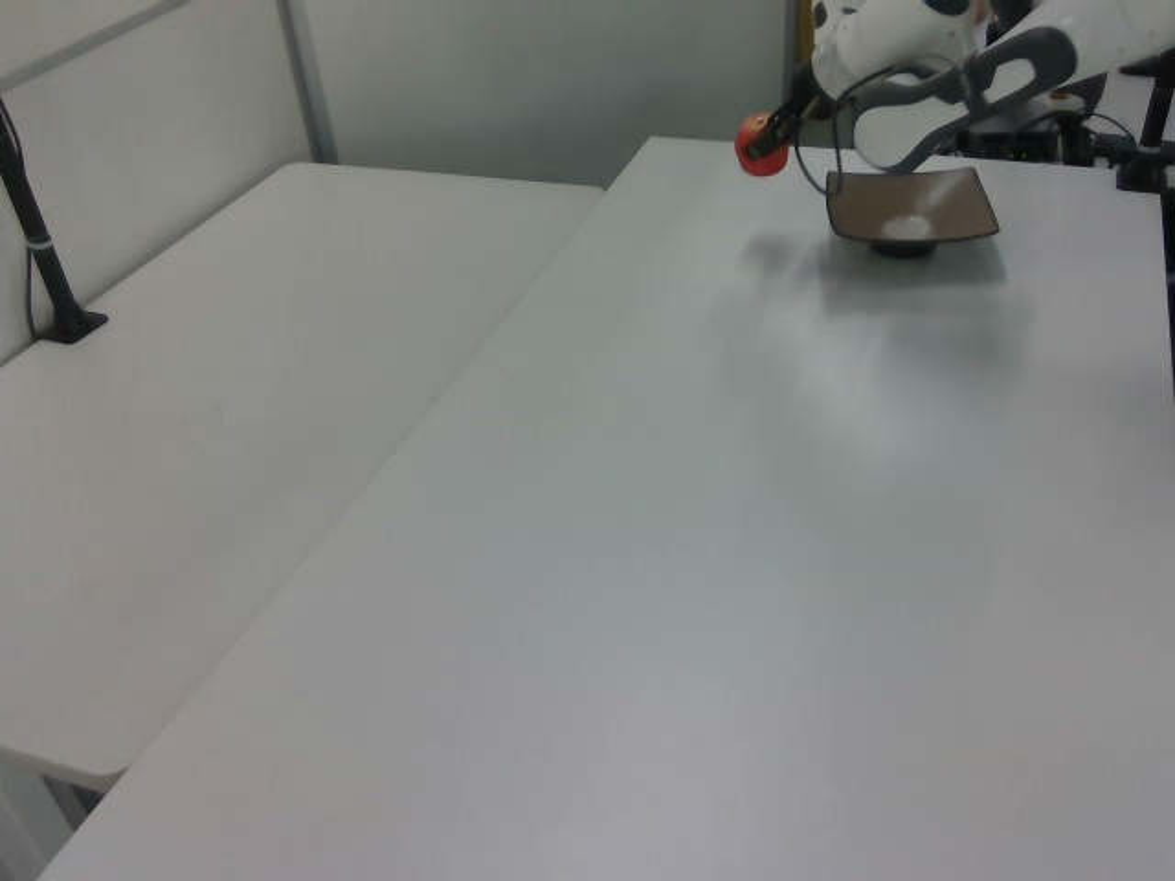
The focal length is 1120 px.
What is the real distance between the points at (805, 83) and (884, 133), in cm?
19.5
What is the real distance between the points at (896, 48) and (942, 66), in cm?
5.3
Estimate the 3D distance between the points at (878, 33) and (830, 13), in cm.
11.4
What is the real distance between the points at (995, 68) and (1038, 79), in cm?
4.1
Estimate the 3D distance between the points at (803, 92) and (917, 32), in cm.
18.4
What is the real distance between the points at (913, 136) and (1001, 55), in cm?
12.3
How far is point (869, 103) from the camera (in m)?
1.195
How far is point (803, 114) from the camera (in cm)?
137.1
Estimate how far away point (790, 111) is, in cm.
138.2
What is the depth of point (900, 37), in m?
1.204
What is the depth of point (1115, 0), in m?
1.011
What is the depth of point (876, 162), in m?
1.215
